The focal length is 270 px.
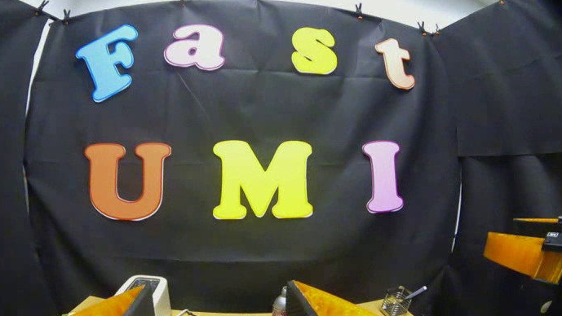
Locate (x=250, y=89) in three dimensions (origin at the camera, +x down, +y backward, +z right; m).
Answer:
(-0.259, -0.843, -0.093)

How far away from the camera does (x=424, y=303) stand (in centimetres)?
79.4

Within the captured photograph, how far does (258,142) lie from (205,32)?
0.512 metres

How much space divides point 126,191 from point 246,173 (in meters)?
0.399

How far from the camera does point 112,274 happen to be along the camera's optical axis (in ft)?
2.179

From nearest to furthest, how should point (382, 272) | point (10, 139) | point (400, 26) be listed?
point (10, 139)
point (382, 272)
point (400, 26)

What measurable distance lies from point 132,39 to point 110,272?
978 mm

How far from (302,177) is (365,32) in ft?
2.612

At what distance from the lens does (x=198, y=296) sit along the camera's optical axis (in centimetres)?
72.3

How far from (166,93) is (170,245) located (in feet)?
1.876

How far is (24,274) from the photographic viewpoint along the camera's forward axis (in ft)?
1.583

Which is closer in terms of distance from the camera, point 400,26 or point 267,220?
point 267,220

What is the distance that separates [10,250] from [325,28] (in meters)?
1.528

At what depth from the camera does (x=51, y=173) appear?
64.7 centimetres

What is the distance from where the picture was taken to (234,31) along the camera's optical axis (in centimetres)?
86.1

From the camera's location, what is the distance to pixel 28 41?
1.847ft

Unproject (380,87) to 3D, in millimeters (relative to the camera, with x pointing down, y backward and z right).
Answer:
(-314, -951, 404)

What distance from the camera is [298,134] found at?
2.837 feet

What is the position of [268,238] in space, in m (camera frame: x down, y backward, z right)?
(0.291, -0.802, -0.032)

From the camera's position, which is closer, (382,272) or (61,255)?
(61,255)

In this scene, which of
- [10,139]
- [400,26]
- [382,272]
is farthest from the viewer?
[400,26]

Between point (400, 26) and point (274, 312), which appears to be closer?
point (274, 312)

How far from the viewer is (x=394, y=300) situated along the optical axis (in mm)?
616
